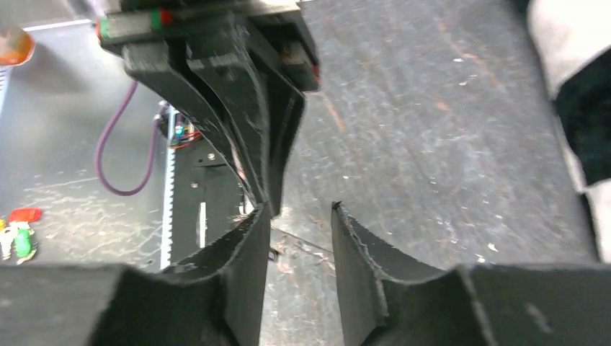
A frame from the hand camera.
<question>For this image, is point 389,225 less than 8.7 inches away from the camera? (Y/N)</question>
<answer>N</answer>
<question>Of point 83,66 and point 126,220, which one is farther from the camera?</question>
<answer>Point 83,66</answer>
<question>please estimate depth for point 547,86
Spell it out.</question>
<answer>Twenty inches</answer>
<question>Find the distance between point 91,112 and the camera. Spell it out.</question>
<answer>Twenty-two inches</answer>
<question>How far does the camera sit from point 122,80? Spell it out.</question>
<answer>Twenty-three inches</answer>
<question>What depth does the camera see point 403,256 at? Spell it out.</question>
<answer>Three inches</answer>
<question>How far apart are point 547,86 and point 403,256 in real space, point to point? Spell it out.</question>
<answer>Twenty-three inches</answer>
